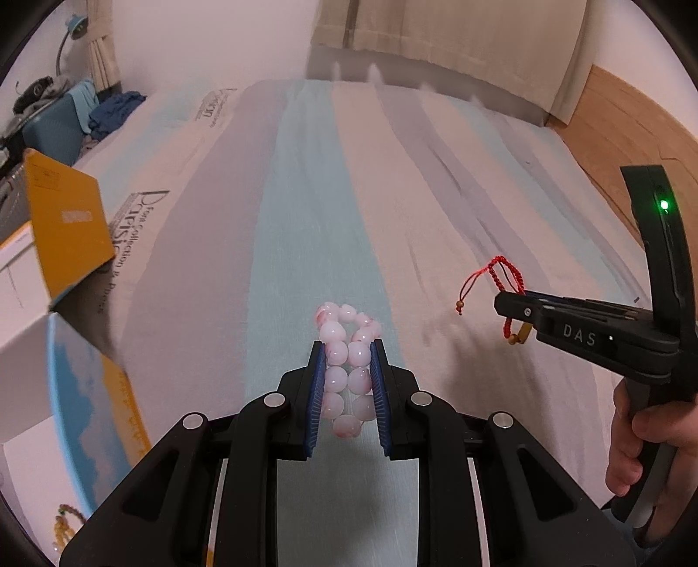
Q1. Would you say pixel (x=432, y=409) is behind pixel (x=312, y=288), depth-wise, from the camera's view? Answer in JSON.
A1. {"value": false}

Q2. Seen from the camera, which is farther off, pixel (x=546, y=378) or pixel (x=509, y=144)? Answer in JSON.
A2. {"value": "pixel (x=509, y=144)"}

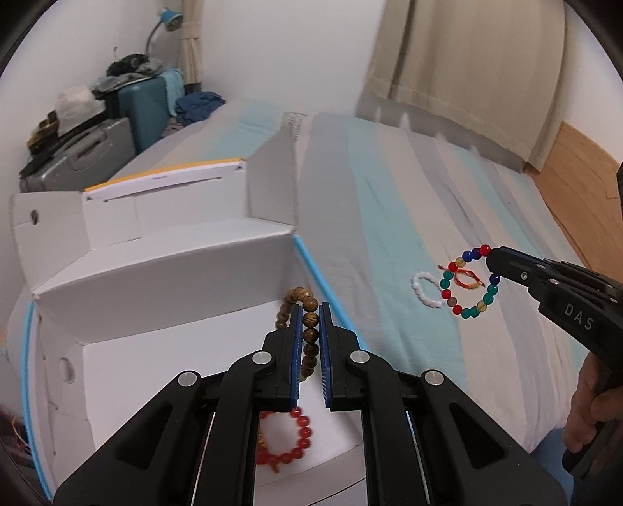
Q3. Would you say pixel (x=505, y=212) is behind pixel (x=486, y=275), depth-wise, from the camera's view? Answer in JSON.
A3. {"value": true}

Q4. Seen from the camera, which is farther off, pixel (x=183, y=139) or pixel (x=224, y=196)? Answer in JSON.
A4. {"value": "pixel (x=183, y=139)"}

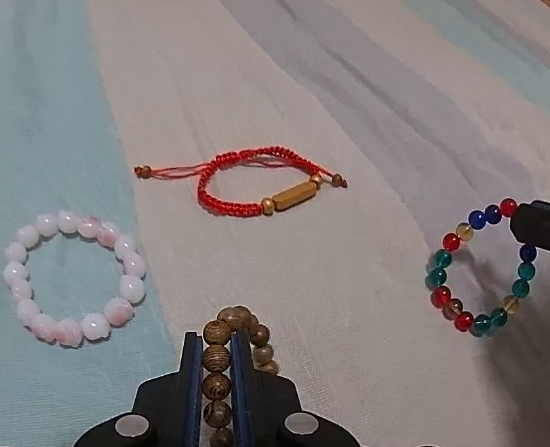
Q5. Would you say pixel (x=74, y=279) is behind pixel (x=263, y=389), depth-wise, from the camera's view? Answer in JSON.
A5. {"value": true}

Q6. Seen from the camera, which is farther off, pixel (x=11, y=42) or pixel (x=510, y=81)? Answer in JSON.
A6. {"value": "pixel (x=510, y=81)"}

